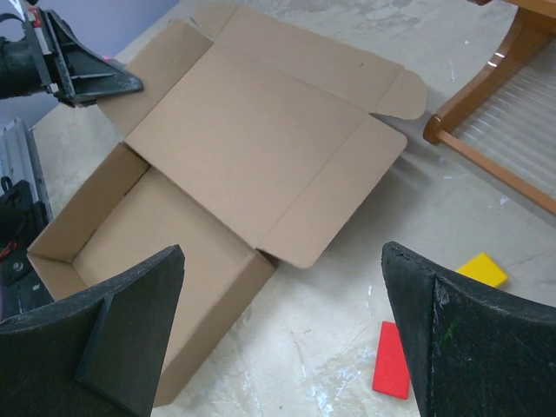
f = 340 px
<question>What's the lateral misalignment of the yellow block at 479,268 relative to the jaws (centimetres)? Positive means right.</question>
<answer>17.0</answer>
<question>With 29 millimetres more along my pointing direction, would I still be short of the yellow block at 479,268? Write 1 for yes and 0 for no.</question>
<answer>1</answer>
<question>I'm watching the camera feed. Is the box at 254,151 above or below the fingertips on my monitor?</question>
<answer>above</answer>
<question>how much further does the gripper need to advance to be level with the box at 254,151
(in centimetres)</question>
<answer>20.6</answer>
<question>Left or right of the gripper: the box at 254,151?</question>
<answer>left</answer>
